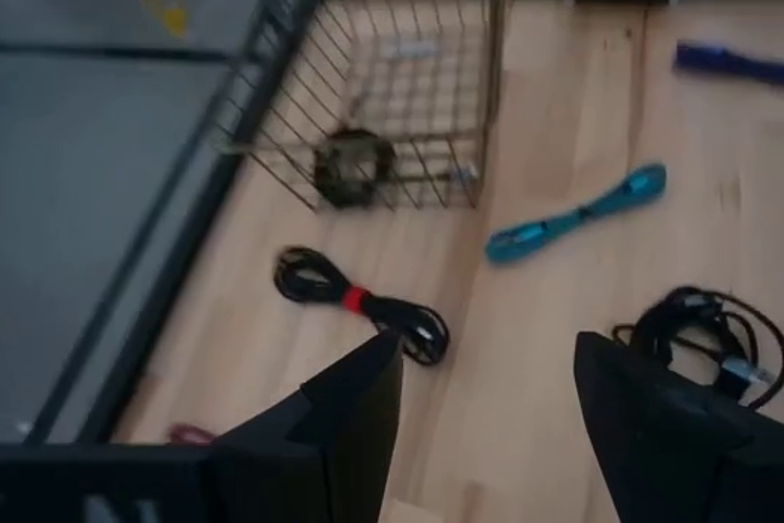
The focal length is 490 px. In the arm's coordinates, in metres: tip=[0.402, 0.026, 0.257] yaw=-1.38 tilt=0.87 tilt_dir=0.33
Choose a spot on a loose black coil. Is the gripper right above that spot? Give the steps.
Loose black coil: at (699, 342)
Going straight down, the gripper lands at: (533, 482)
Offset right in the picture ≈ 0.132 m
Offset up in the picture ≈ 0.093 m
Picture right, in the arm's axes = (cos(yaw), sin(yaw)) = (cos(-1.38), sin(-1.38)) = (0.190, -0.982)
Picture up, in the arm's axes = (-sin(yaw), cos(yaw)) = (0.982, 0.190)
Move = offset right · picture right + offset up · picture up = 0.132 · (0.190, -0.982) + 0.093 · (0.982, 0.190) = (0.116, -0.112) m
Target = tip + move = (0.402, 0.026) + (0.116, -0.112) = (0.518, -0.086) m
Distance to move = √(0.116² + (-0.112)²) = 0.161 m
Lined up (within 0.02 m)? 0.161 ≥ 0.02, so no
